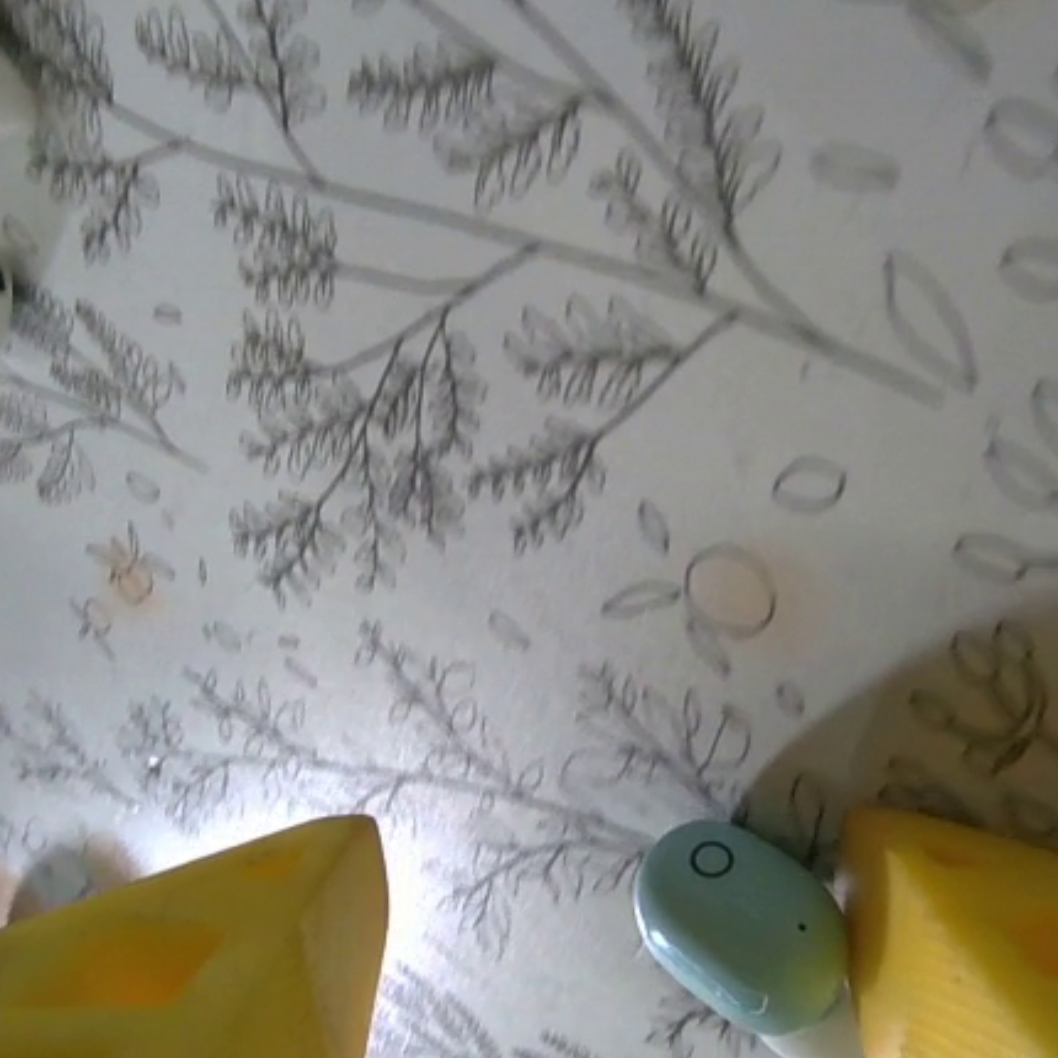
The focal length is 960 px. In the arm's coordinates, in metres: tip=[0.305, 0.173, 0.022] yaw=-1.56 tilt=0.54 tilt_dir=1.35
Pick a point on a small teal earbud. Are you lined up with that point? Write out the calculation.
Small teal earbud: pixel (741, 921)
Where the gripper would land: (653, 807)
Error right in the picture ≈ 0.013 m
Error up in the picture ≈ -0.003 m
Picture right, in the arm's axes = (cos(yaw), sin(yaw)) = (cos(-1.56), sin(-1.56)) = (0.011, -1.000)
Picture up, in the arm's axes = (-sin(yaw), cos(yaw)) = (1.000, 0.011)
Move = error right · picture right + error up · picture up = 0.013 · (0.011, -1.000) + (-0.003) · (1.000, 0.011) = (-0.003, -0.013) m
Target = tip + move = (0.305, 0.173) + (-0.003, -0.013) = (0.302, 0.160) m
Distance to move = √((-0.003)² + (-0.013)²) = 0.013 m
Lined up (within 0.02 m)? 0.013 < 0.02, so yes
